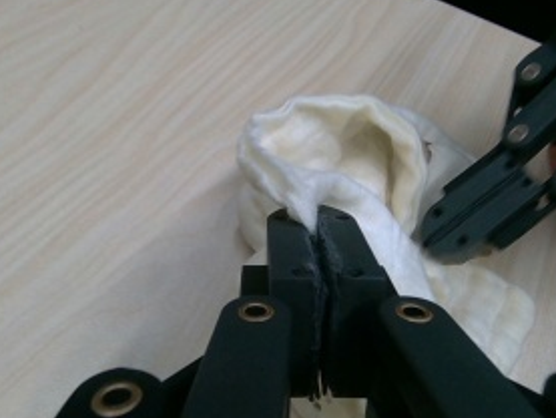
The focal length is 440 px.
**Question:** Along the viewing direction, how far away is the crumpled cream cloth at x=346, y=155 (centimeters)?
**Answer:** 16.4 centimeters

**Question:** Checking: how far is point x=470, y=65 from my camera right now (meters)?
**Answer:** 0.296 meters

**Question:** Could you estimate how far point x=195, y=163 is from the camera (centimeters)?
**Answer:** 20.9 centimeters

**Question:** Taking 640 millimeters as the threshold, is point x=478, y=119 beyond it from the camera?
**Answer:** no

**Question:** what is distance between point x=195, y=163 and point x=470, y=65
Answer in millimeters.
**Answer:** 205 millimeters

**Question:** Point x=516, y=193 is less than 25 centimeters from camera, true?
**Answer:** yes

